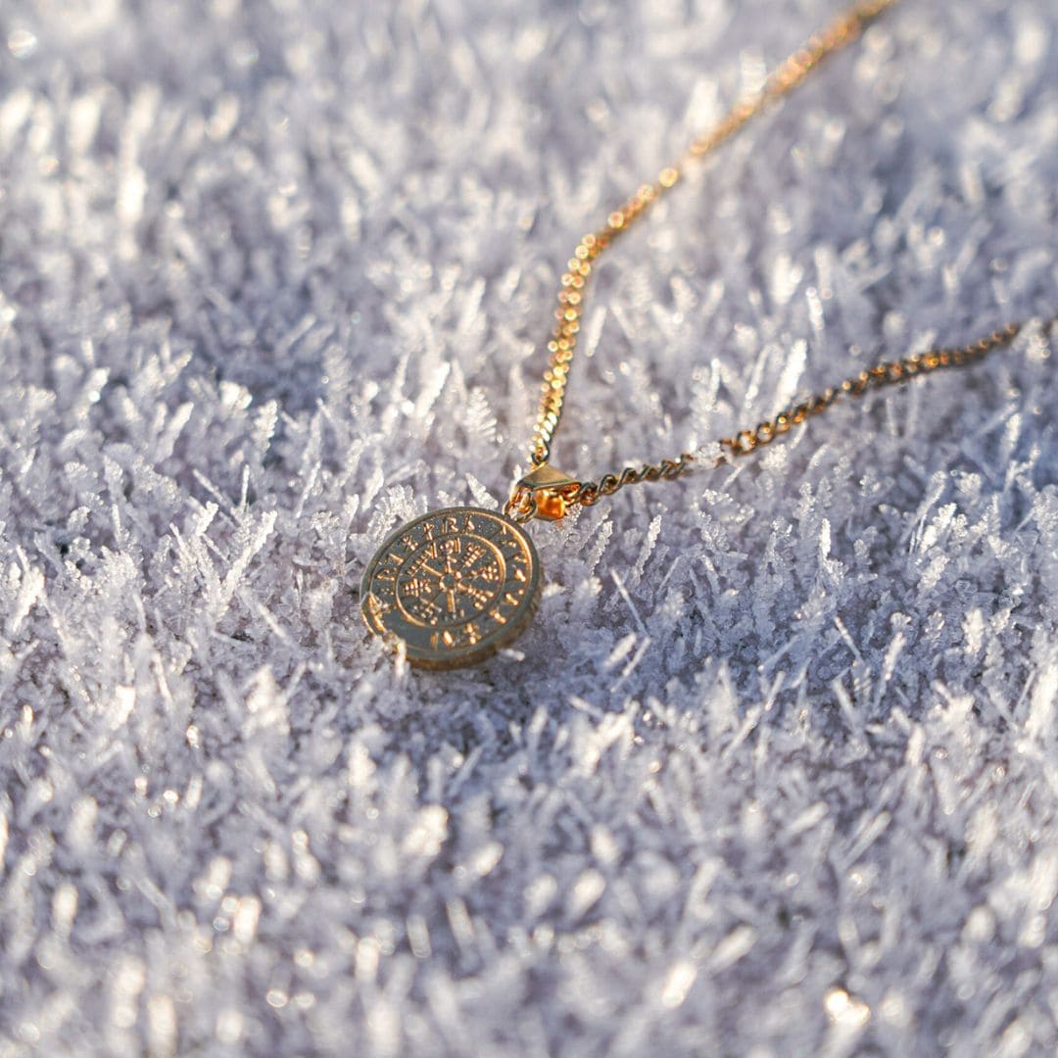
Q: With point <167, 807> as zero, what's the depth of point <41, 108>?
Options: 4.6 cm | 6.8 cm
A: 6.8 cm
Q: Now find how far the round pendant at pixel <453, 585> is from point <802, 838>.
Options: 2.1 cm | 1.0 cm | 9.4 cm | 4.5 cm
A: 4.5 cm
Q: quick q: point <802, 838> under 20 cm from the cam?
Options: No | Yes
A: Yes
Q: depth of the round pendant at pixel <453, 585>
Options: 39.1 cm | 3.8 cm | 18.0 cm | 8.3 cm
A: 18.0 cm
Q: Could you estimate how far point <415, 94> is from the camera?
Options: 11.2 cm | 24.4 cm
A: 24.4 cm
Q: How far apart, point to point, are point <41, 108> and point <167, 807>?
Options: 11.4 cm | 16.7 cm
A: 11.4 cm
